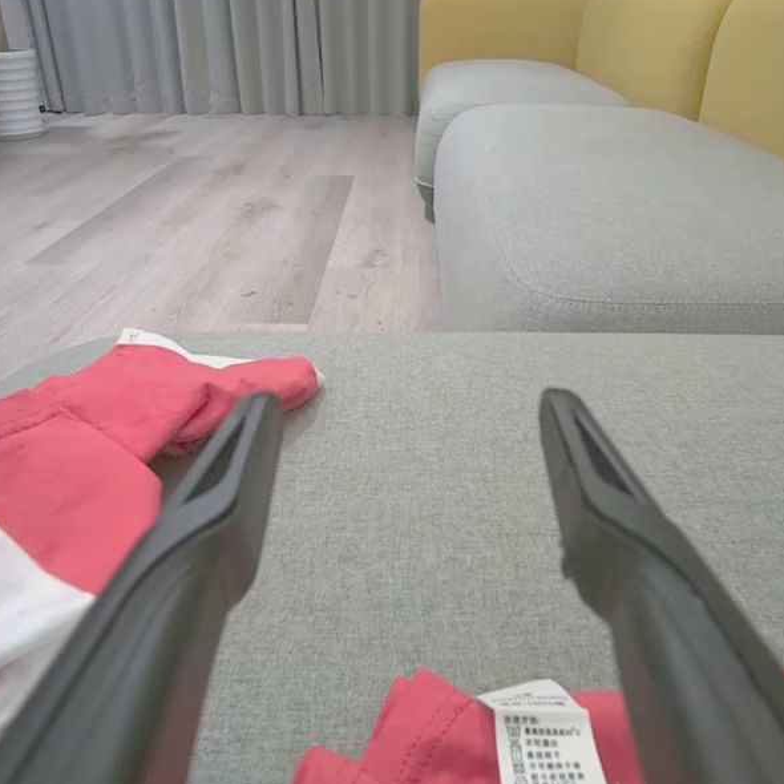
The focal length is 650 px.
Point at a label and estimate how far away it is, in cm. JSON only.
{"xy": [544, 731], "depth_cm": 16.8}
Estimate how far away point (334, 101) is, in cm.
357.5
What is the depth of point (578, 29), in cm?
258.2
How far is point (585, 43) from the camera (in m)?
2.493
